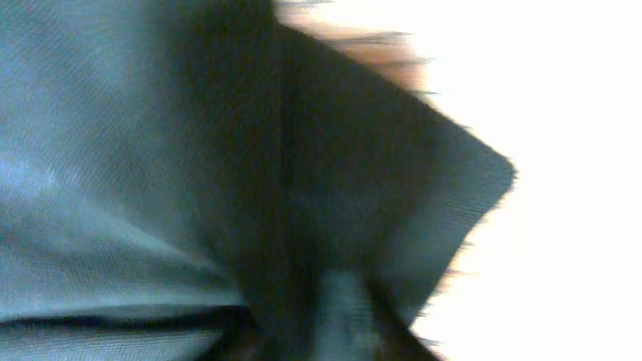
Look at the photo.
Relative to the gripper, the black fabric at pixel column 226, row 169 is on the left.
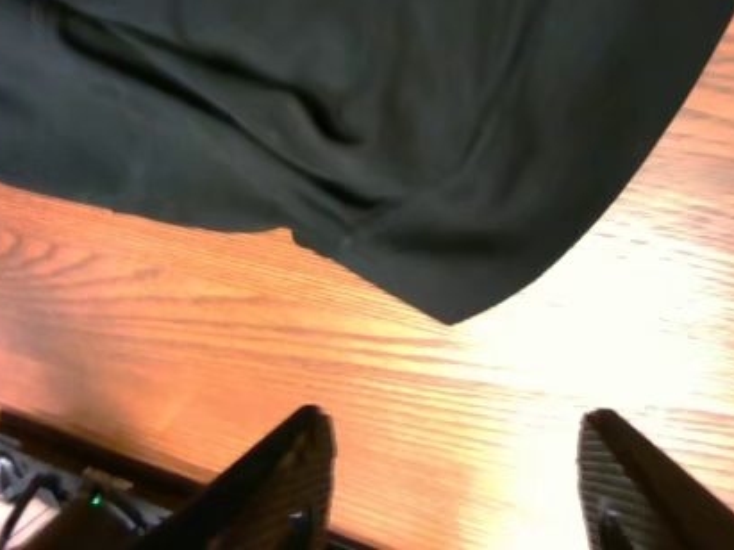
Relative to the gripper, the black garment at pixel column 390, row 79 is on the left.
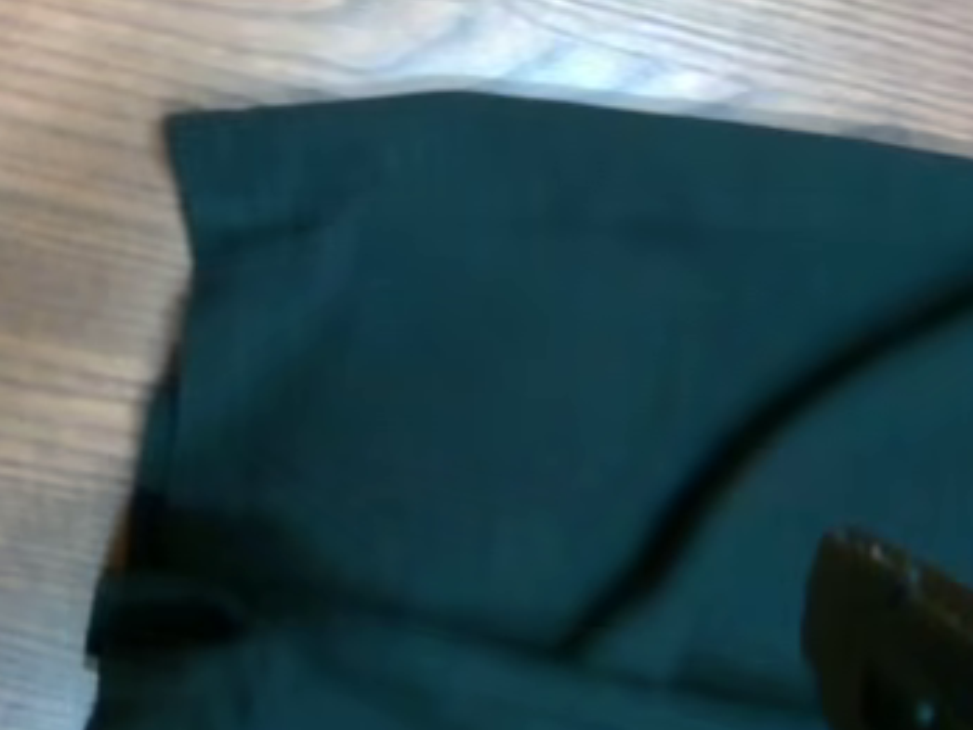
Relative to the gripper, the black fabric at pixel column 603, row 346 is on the right.
